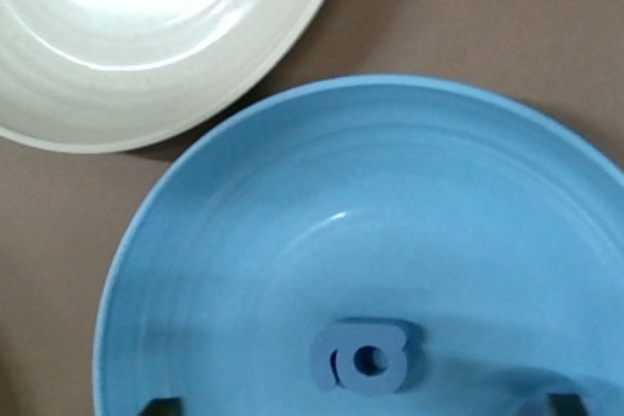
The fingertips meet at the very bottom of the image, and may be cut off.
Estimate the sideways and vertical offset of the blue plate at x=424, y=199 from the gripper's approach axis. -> right by 1.6 cm; up by 4.3 cm
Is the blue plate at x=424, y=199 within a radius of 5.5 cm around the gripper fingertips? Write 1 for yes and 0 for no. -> 0
